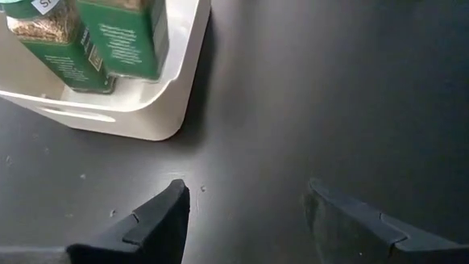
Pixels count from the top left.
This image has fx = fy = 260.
tip-to-green-lidded jar @ (125, 23) offset: 6.9 centimetres left / 7.3 centimetres up / 7.8 centimetres forward.
